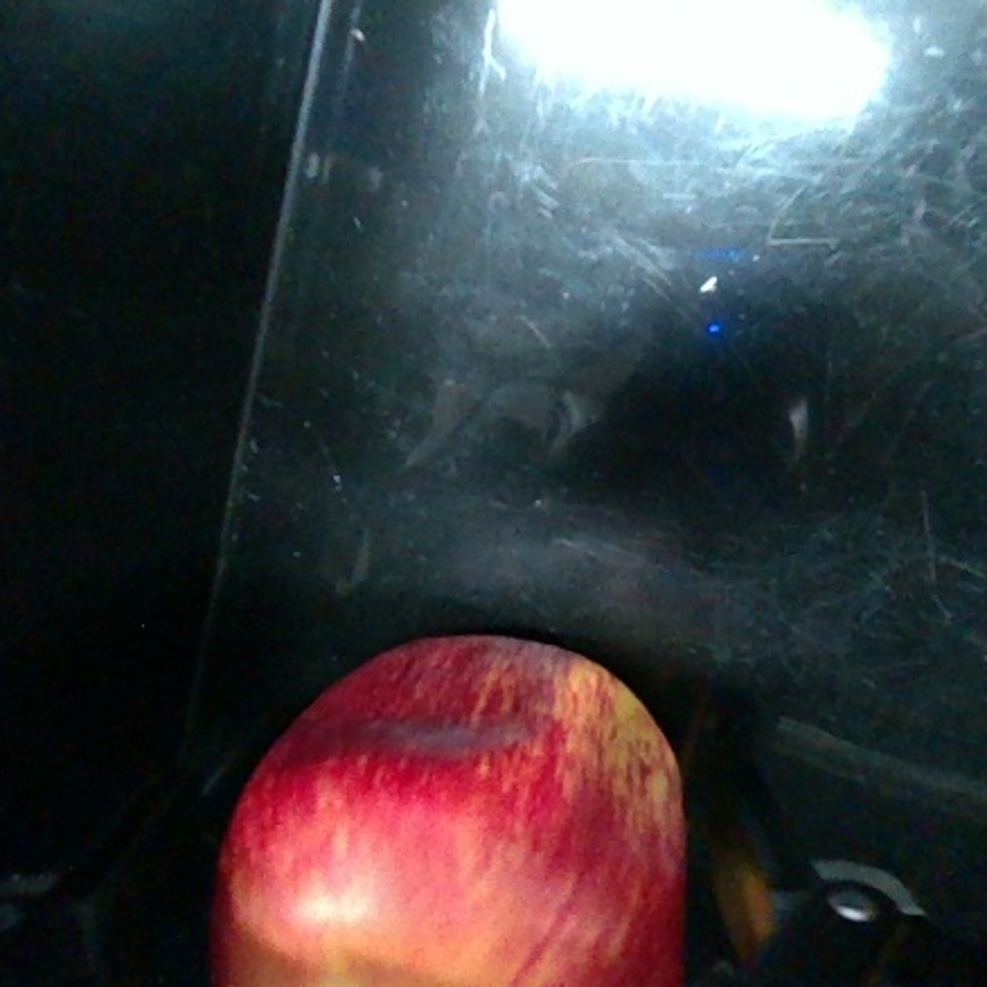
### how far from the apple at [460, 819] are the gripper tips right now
I'd put it at 64 millimetres.

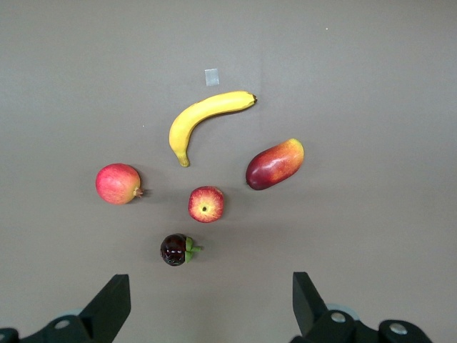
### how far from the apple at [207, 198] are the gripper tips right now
I'd put it at 339 millimetres.

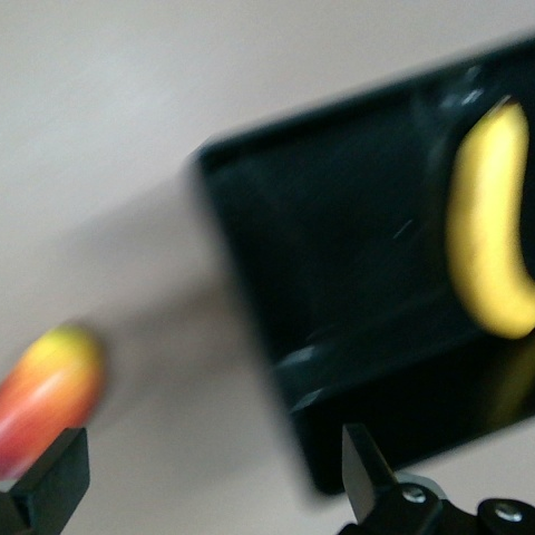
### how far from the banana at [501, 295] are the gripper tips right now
I'd put it at 264 millimetres.

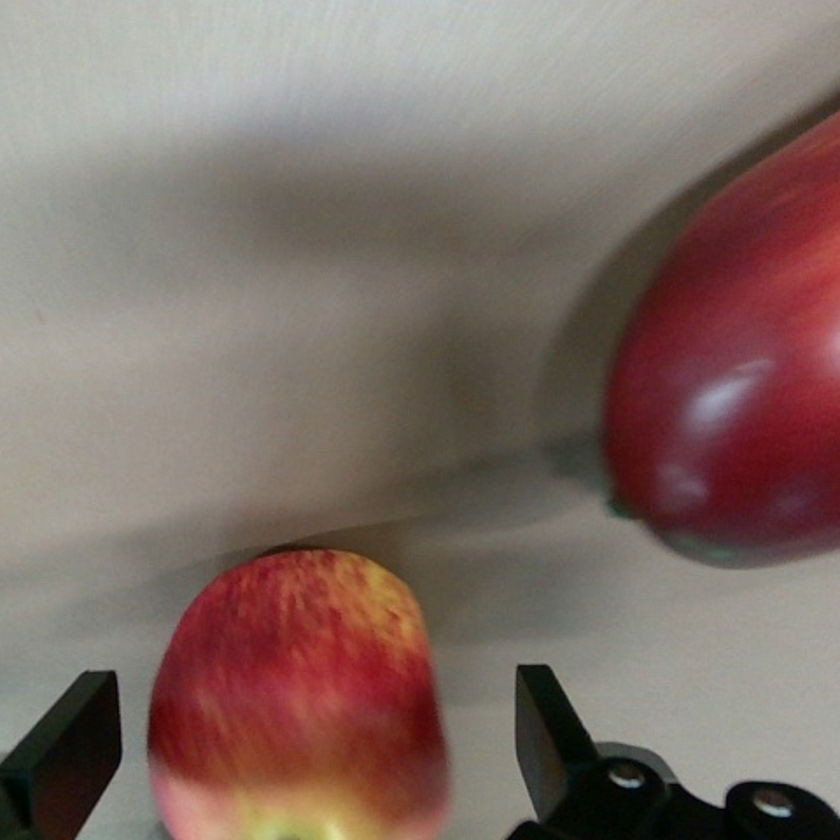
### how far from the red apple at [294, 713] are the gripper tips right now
I'd put it at 37 millimetres.

